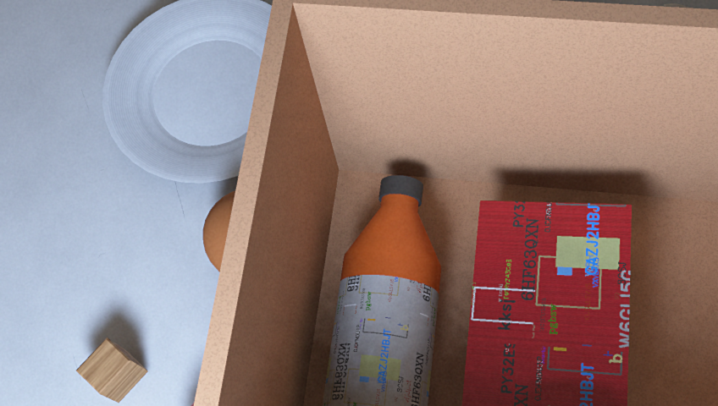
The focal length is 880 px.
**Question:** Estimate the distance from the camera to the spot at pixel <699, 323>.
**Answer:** The camera is 23.5 inches from the spot at pixel <699, 323>.

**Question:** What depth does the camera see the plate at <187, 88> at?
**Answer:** About 27.6 inches from the camera.

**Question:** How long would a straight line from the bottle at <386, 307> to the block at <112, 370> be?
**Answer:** 7.4 inches

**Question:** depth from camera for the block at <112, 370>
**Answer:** The depth is 23.1 inches.

